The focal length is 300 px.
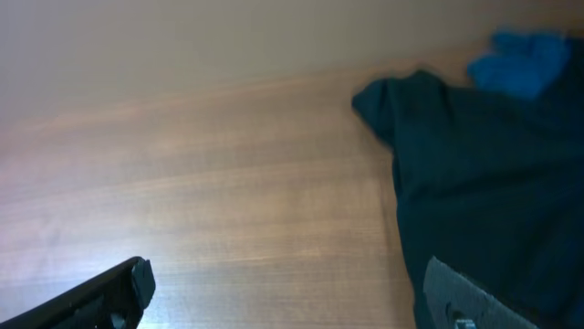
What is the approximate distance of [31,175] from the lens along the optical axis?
52.0 cm

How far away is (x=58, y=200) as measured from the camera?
18.07 inches

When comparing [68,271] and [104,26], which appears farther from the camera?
[104,26]

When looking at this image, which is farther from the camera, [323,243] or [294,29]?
[294,29]

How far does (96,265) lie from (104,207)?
0.316ft

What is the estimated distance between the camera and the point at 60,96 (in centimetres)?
61.0

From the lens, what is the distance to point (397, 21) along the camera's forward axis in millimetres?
513

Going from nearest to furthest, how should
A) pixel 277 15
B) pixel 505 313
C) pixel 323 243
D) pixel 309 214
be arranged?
pixel 505 313, pixel 323 243, pixel 309 214, pixel 277 15

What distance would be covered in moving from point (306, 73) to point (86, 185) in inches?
17.00

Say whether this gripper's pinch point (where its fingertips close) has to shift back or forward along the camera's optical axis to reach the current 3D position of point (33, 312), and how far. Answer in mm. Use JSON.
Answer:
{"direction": "back", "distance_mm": 36}

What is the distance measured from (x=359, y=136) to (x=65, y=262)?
1.400ft

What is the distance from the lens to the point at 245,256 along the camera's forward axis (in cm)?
33.3

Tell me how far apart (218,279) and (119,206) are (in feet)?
0.68

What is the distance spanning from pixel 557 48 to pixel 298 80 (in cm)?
39.5

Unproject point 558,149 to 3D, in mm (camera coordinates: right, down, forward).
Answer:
(288, -15, 313)

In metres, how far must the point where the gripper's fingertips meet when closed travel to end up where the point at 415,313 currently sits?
0.22

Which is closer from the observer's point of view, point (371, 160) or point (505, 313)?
point (505, 313)

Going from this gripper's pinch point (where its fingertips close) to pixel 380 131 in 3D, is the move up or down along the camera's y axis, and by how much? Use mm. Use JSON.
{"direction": "up", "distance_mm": 80}

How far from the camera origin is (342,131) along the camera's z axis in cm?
44.9

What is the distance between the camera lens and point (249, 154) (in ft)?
1.48

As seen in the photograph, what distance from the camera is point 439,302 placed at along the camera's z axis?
3.44 inches

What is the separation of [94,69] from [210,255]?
18.23 inches

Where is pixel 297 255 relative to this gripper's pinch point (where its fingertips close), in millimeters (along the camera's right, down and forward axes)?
(10, 65, 227)

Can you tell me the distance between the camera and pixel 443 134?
0.35 meters

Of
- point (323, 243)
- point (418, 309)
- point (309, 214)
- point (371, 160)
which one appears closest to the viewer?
point (418, 309)

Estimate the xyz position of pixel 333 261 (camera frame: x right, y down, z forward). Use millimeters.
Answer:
(46, 103, 310)

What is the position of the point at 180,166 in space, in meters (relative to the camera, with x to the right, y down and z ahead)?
(-0.170, 0.005, 0.461)
